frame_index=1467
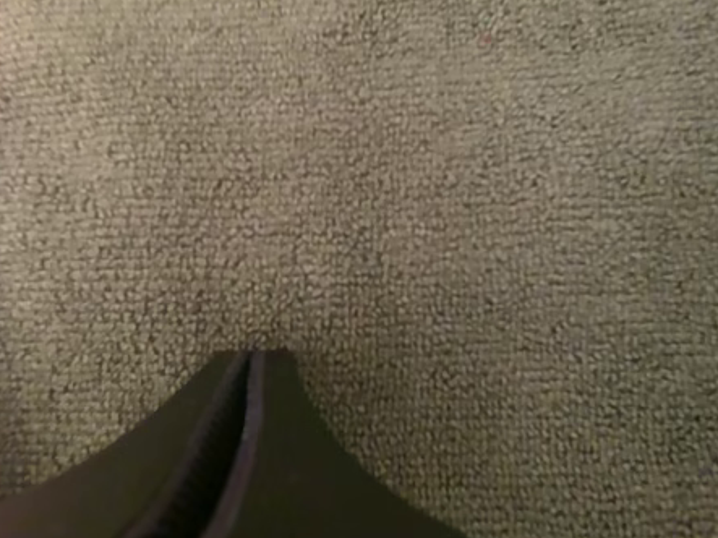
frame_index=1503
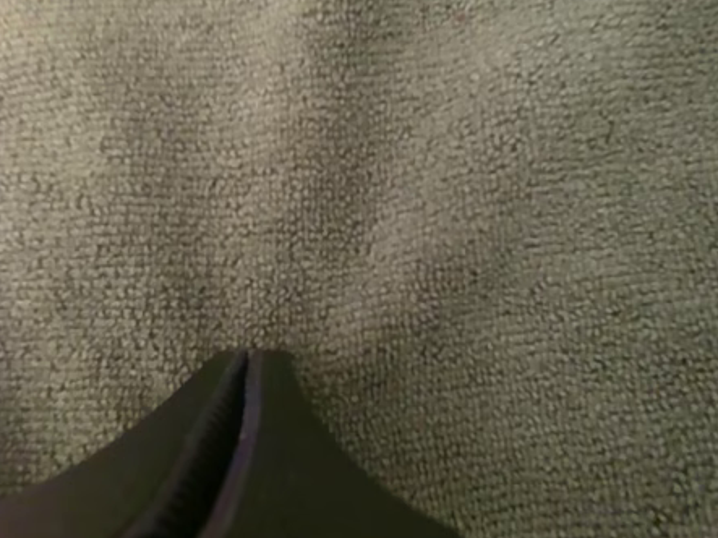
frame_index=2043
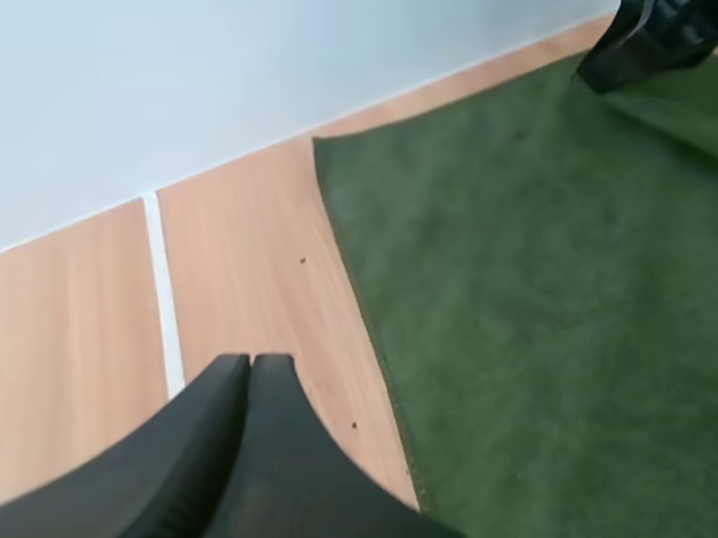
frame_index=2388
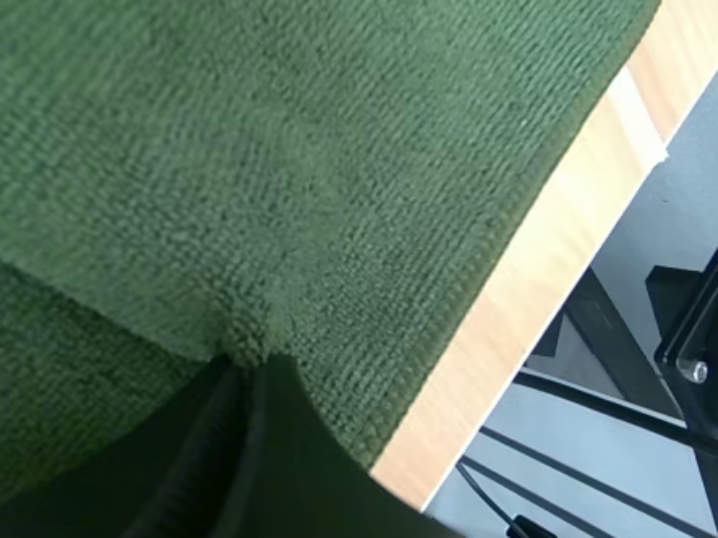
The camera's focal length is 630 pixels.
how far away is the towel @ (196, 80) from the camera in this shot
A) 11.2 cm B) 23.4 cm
A
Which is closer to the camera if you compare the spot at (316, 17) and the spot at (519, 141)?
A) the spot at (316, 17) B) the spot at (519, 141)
A
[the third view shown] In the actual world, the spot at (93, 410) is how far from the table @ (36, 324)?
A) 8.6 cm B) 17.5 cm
A
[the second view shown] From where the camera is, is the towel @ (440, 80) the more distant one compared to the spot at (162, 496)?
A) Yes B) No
A
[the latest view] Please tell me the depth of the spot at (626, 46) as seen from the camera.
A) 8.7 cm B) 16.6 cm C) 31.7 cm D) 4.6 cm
B
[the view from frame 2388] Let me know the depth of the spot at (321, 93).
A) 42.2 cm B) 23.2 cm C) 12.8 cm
C
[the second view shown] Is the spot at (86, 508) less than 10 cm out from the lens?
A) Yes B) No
A
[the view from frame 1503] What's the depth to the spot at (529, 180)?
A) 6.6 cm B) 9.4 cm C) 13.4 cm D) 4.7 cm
C
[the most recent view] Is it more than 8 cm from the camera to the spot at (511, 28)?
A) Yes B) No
A
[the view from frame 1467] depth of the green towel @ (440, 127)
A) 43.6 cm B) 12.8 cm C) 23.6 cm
B
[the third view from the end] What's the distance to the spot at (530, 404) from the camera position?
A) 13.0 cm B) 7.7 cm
A
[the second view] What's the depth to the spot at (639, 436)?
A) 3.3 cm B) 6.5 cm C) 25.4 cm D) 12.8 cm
D
